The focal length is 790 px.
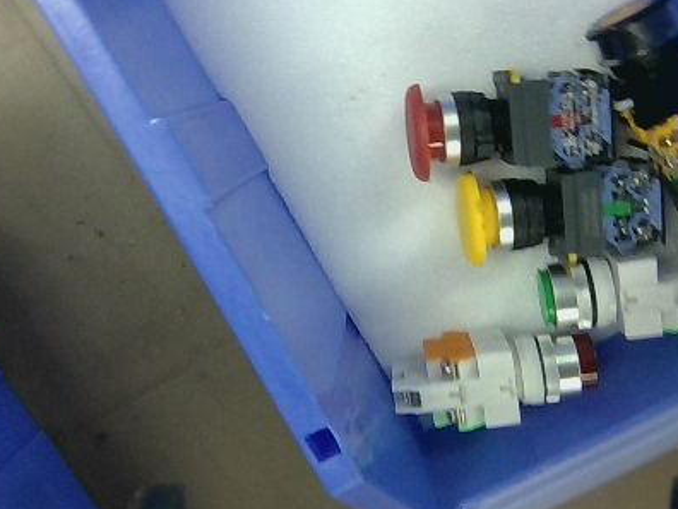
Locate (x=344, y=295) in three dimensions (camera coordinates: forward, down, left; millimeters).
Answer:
(351, 18, -3)

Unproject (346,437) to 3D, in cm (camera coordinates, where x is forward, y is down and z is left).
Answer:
(25.8, 5.9, -0.3)

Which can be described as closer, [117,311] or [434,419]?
[434,419]

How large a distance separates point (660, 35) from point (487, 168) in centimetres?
8.5

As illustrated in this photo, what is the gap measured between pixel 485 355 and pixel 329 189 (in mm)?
96

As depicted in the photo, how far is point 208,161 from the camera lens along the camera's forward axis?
256mm

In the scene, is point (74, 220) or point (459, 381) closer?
point (459, 381)

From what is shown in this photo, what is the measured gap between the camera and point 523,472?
1.070 ft

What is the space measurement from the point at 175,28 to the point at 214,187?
10.6 centimetres

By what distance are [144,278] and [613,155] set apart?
8.63 inches

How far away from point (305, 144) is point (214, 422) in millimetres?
148

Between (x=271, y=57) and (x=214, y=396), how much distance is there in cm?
16.7

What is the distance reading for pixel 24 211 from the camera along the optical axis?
37.6cm

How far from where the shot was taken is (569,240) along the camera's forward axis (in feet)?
1.014

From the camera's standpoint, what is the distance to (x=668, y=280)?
305 mm

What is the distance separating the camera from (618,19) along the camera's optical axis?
0.963 ft

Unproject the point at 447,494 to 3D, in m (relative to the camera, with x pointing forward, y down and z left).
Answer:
(0.336, 0.100, -0.046)

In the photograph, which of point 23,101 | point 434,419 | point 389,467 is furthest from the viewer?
point 23,101

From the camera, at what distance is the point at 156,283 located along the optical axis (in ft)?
1.249

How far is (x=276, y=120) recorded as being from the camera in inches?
13.22

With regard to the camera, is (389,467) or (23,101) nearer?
(389,467)

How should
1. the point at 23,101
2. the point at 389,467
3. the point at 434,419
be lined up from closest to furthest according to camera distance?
the point at 389,467
the point at 434,419
the point at 23,101

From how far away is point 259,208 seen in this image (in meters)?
0.297
